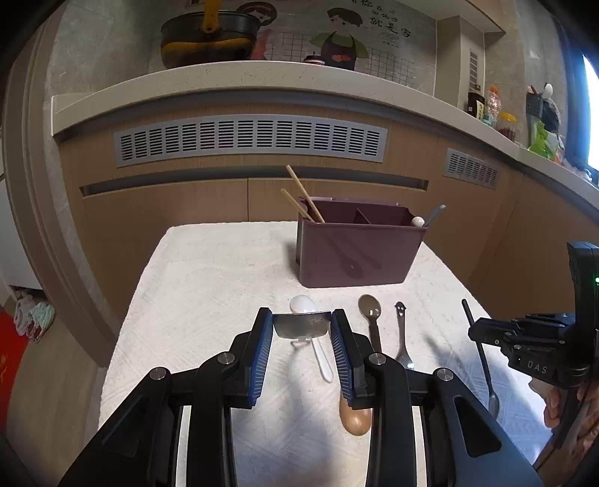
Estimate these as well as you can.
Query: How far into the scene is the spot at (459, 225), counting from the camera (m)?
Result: 0.605
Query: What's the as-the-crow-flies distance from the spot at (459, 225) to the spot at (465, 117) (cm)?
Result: 34.5
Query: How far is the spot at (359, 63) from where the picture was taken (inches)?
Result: 29.4
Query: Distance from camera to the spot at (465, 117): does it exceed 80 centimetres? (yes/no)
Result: No
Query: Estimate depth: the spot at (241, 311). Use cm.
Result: 28.1
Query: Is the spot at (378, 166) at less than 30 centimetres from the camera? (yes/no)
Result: No
